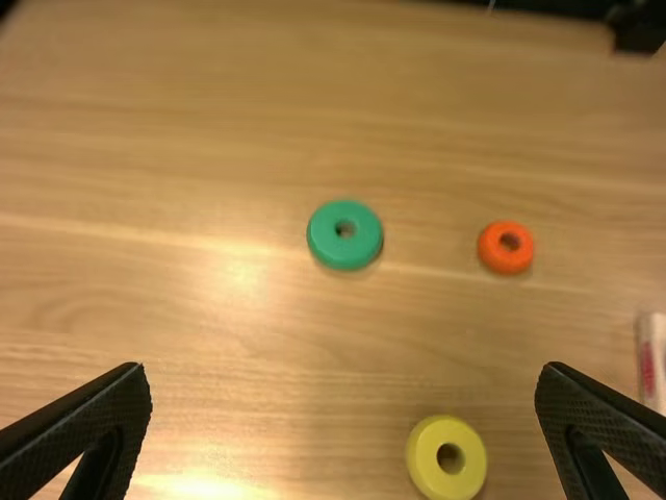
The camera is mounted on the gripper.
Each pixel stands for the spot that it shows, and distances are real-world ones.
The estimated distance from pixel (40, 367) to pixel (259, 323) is 15 cm.
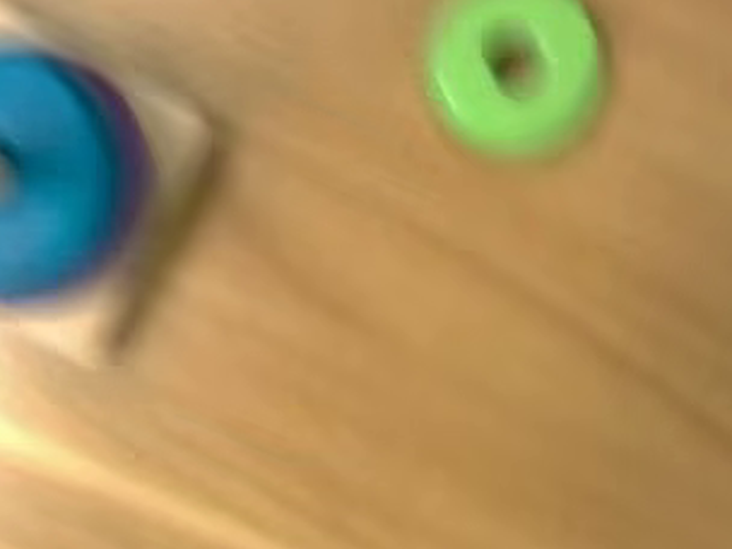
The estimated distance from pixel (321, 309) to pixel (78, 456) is 10 cm.
